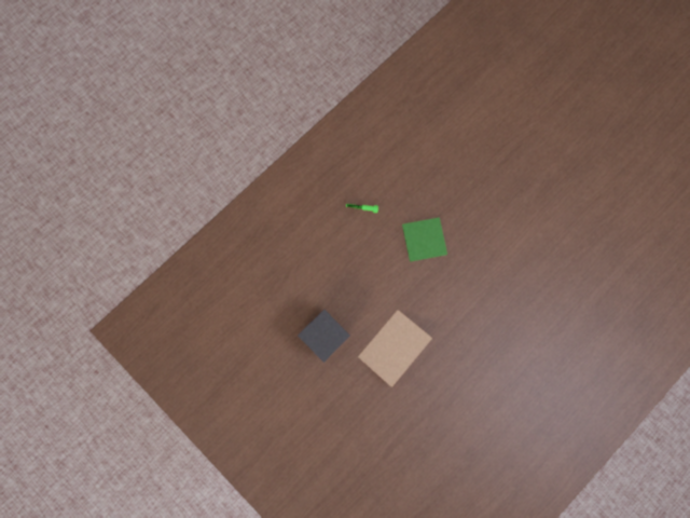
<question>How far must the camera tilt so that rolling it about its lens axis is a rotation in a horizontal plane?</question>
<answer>7°</answer>
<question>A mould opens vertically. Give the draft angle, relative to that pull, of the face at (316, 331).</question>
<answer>90°</answer>
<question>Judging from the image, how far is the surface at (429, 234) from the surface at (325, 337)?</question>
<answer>20 cm</answer>
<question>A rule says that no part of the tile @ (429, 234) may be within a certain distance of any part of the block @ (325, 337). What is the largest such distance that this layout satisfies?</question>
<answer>12 cm</answer>
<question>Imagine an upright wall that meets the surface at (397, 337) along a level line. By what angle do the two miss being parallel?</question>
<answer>74°</answer>
